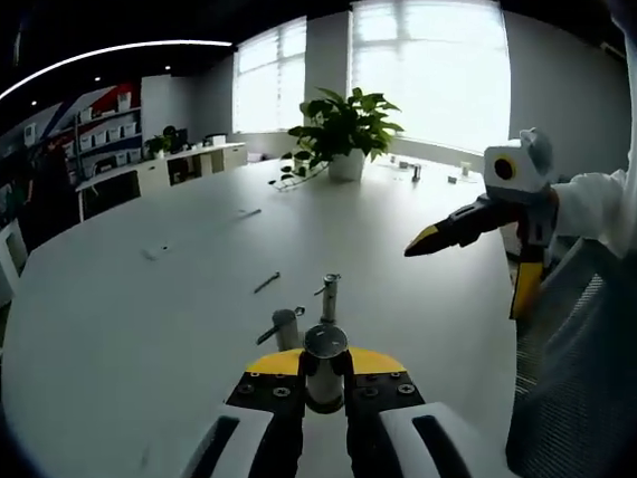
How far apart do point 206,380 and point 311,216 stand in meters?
0.423

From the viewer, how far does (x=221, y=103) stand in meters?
3.757

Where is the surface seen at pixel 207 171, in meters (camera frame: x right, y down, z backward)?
(-1.678, -1.033, -3.208)

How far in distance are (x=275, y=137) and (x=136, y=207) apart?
3010mm

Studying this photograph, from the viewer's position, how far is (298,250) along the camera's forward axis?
0.402 m

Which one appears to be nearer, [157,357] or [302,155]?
[157,357]

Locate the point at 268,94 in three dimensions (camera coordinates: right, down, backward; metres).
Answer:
(-0.769, -2.248, -3.127)

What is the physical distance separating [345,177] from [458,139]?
186.4cm

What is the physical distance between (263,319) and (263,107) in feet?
12.519

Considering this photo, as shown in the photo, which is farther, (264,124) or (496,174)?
(264,124)

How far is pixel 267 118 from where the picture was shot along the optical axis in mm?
3319

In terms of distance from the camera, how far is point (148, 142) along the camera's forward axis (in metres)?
2.417

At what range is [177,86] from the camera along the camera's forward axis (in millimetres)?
3744

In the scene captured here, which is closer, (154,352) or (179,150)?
(154,352)

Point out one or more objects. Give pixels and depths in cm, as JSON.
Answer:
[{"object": "upright pin", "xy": [324, 360], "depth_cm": 9.2}]

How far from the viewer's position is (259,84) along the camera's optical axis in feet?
10.354

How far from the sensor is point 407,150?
2.256 m

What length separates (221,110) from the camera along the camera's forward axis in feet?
12.514
